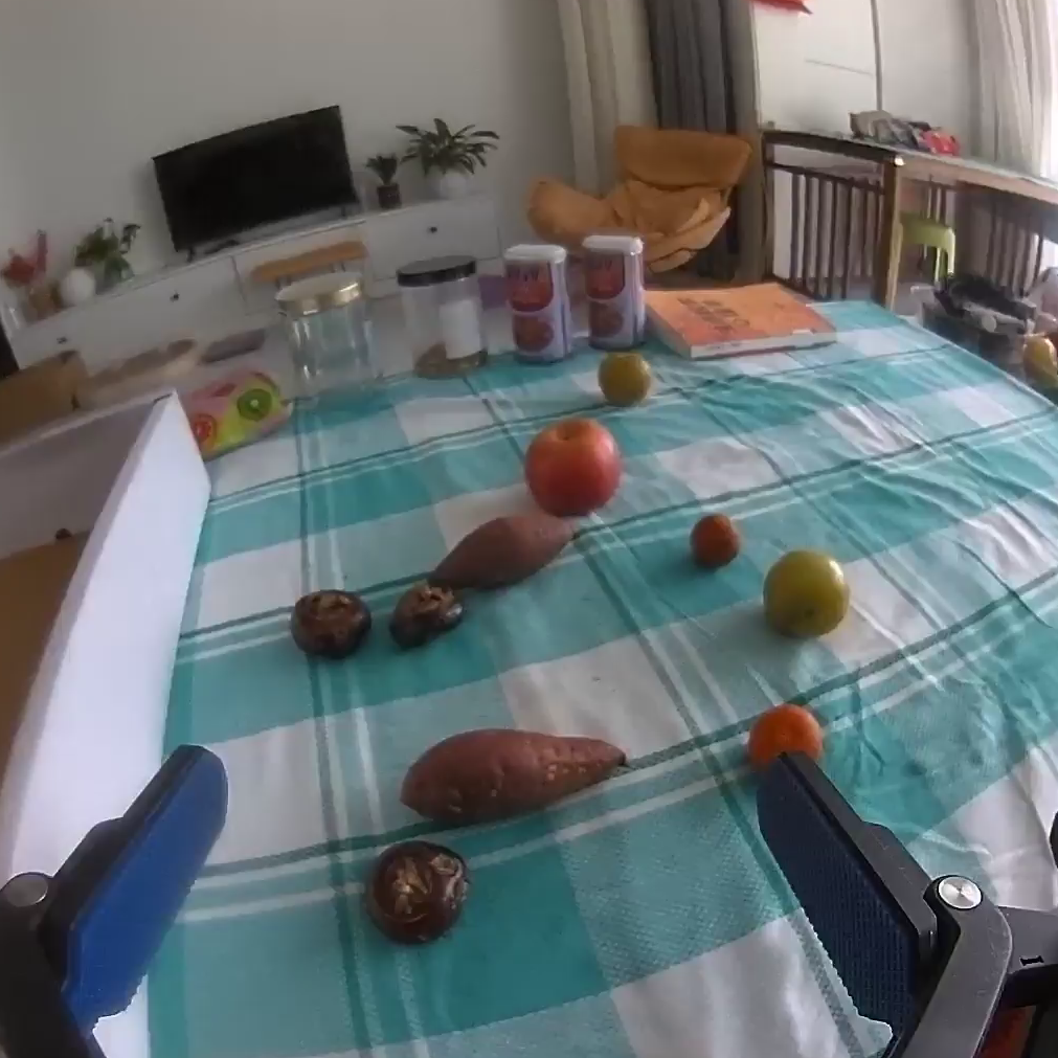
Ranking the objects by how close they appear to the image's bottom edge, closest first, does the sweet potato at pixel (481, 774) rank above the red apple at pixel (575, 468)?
Yes.
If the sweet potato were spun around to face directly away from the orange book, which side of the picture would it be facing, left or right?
Left.
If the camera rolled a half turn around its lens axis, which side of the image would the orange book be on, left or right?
Left.
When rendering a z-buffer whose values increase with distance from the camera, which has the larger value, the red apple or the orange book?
The orange book.
